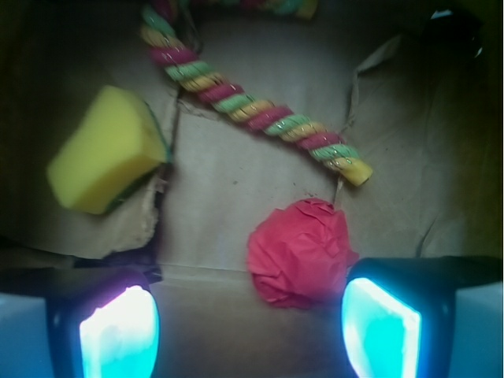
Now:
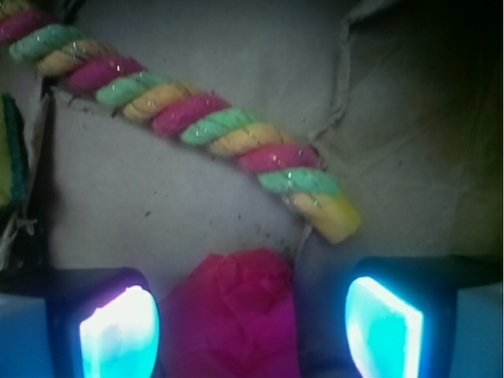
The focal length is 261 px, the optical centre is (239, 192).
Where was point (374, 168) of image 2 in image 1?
[373, 152]
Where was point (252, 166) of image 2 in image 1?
[311, 144]
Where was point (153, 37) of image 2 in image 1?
[244, 75]
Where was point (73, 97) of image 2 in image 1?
[194, 107]
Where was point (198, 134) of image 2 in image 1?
[280, 126]
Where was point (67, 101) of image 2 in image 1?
[190, 109]
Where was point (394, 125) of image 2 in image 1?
[382, 127]
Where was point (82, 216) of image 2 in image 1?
[192, 182]
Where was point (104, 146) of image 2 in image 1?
[210, 138]
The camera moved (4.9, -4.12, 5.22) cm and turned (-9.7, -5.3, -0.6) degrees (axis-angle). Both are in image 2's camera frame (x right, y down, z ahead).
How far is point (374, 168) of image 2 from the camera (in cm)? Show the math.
Same point in image 1: (373, 152)
Lens distortion: small
With the camera's turn undone = (373, 152) rotated by (9.7, 5.3, 0.6) degrees = (413, 103)
Shift in y = 103 - 168 = -65 px
Pixels from centre = 103 - 192 = -89 px
Depth = (focal length × move down - pixels from centre × move ahead) / shift = (261 × (-4.12) - (-89) × 5.22) / (-65) = (-1075.32 - (-464.58)) / (-65) = -610.74 / (-65) = 9.4 cm
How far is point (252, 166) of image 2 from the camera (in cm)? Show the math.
Same point in image 1: (311, 144)
Lens distortion: small
With the camera's turn undone = (311, 144) rotated by (9.7, 5.3, 0.6) degrees = (343, 95)
Shift in x = 343 - 252 = 91 px
Pixels from centre = 343 - 239 = 104 px
Depth = (focal length × move right - pixels from centre × move ahead) / shift = (261 × 4.9 - 104 × 5.22) / 91 = (1278.9 - 542.88) / 91 = 736.02 / 91 = 8.1 cm
